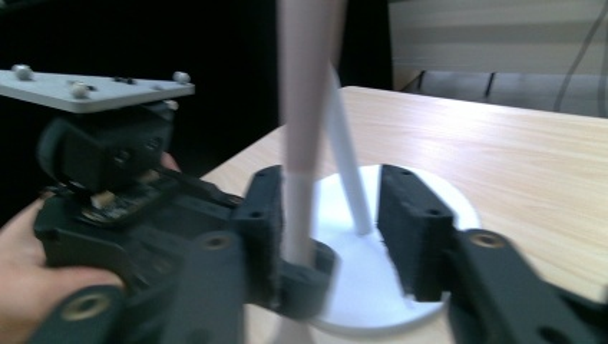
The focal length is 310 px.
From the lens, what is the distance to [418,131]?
17.71 inches

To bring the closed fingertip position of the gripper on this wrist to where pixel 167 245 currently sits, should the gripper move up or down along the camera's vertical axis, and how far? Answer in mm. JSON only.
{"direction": "down", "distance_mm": 25}

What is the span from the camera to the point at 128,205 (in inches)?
5.77

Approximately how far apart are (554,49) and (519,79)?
0.174 metres

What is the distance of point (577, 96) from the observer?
4.247 feet

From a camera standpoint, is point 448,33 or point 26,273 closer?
point 26,273

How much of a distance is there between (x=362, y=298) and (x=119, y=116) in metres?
0.220

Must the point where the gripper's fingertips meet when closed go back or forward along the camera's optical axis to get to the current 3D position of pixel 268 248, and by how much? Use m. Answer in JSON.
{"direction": "back", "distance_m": 0.040}

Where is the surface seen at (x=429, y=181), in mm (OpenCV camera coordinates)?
(141, 11, 348)

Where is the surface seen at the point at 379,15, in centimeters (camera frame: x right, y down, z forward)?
(30.5, -63.0, 124.7)

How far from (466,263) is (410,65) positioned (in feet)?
6.738

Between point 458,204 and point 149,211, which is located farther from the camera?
point 458,204

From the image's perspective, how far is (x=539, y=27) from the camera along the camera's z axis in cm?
139.3

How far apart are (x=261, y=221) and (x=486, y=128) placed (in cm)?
42.6

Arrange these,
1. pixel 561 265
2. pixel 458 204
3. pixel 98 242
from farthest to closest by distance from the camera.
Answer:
pixel 458 204, pixel 561 265, pixel 98 242

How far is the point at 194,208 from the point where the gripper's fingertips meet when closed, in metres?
0.085

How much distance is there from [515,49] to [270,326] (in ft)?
5.824

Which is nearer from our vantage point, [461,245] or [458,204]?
[461,245]

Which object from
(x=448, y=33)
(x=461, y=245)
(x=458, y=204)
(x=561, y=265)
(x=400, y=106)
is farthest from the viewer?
(x=448, y=33)

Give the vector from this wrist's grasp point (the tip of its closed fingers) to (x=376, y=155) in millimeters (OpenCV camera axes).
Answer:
(92, -29, 319)

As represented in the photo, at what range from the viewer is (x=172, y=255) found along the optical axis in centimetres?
13.0

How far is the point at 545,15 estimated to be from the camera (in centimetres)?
135.6

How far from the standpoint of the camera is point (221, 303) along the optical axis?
50 millimetres

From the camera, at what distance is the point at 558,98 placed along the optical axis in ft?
4.327

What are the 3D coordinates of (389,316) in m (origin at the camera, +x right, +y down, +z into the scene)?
(0.066, 0.112, 0.240)

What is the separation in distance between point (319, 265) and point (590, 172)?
0.323 m

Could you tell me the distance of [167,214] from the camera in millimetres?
163
